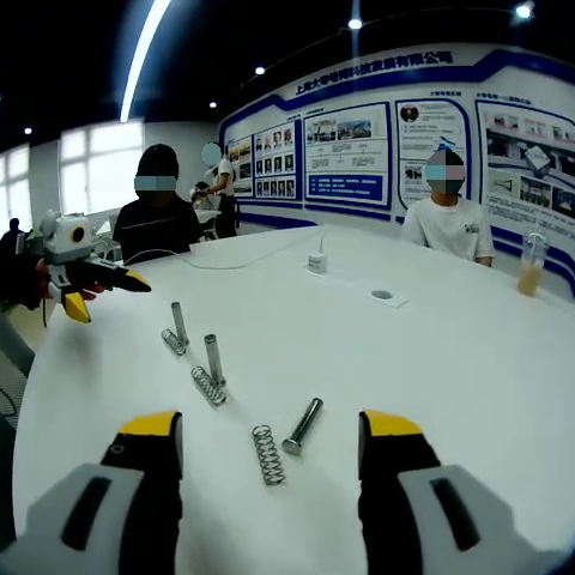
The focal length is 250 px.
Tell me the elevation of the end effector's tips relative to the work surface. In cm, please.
7.6
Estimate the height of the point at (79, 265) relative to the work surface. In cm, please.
12.1
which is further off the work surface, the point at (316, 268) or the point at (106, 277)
point at (106, 277)
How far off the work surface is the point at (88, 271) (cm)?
11.2
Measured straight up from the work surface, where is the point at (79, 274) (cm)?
10.9
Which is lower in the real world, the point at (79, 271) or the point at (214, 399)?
point at (214, 399)
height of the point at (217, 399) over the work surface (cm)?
0.0
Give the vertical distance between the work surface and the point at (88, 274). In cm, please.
10.7
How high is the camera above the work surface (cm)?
18.3
